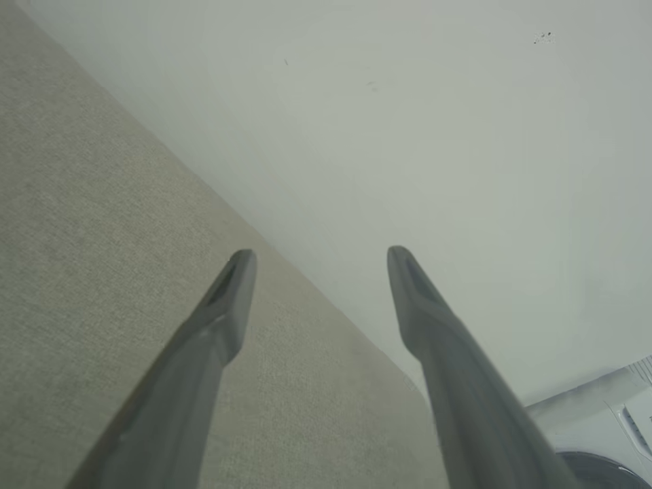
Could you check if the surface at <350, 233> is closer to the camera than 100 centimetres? yep
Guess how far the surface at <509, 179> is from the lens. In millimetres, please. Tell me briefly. The surface at <509, 179> sits 640 millimetres from the camera.
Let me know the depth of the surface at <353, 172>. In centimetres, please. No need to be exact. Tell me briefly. From the lens, the surface at <353, 172> is about 60 centimetres away.
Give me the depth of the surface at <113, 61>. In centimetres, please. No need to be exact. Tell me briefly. The camera sees the surface at <113, 61> at a depth of 47 centimetres.
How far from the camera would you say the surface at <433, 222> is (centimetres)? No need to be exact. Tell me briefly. The surface at <433, 222> is at a depth of 68 centimetres.
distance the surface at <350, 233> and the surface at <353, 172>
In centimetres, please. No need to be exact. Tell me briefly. A string stretched from the surface at <350, 233> to the surface at <353, 172> would measure 13 centimetres.
